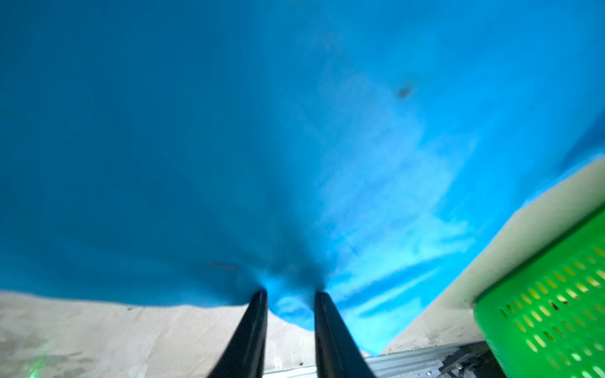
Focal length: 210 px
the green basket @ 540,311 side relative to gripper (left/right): right
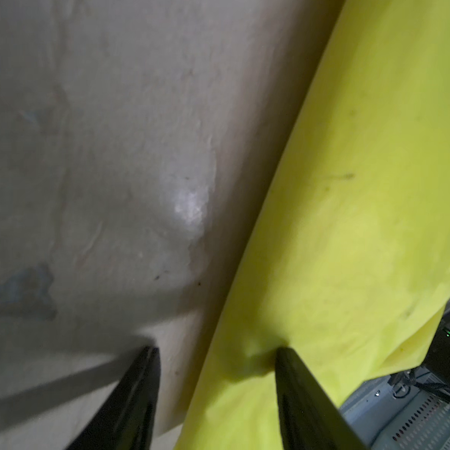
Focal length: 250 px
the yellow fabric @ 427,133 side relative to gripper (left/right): right
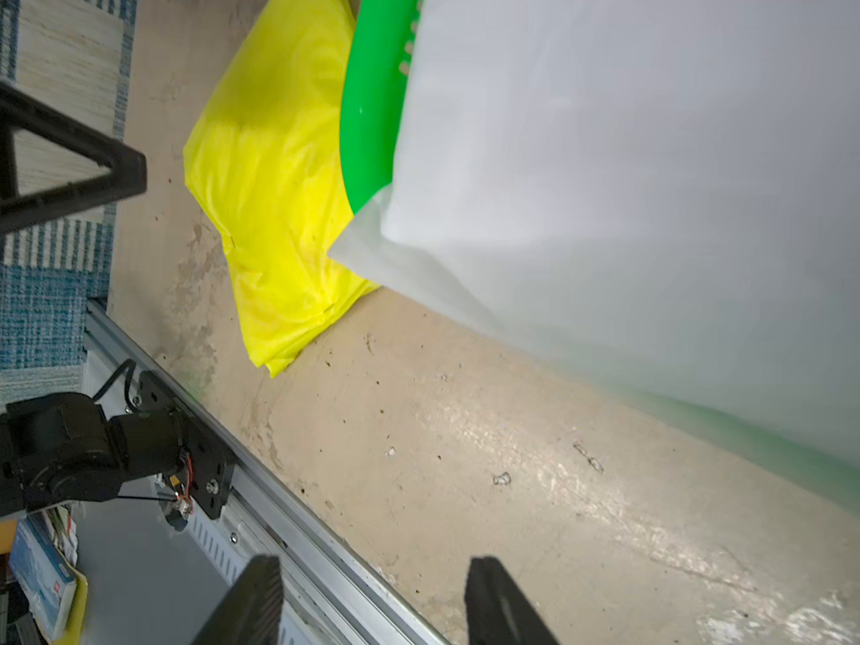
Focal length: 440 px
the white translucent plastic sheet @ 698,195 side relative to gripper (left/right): right
